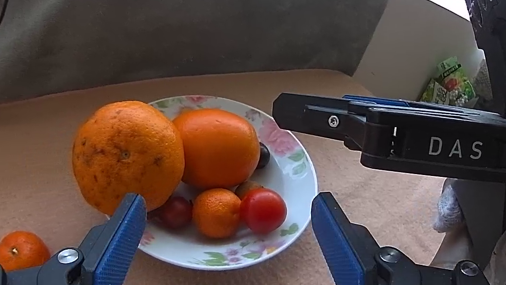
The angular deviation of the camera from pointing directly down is 49 degrees.
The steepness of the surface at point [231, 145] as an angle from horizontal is 42 degrees.
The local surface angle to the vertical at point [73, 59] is 7 degrees.
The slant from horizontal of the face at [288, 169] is 34 degrees.
